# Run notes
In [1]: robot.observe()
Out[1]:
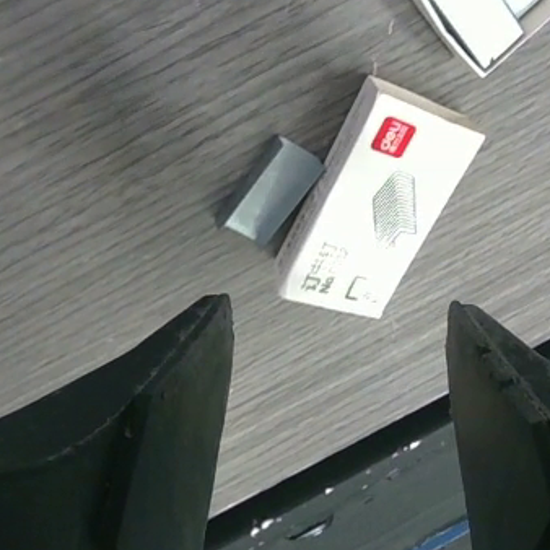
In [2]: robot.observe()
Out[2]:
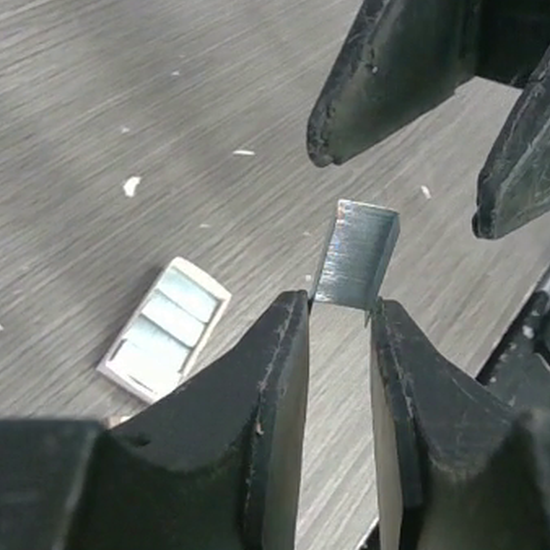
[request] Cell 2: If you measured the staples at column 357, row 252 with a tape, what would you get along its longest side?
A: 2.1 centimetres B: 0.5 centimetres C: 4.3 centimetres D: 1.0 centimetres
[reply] A
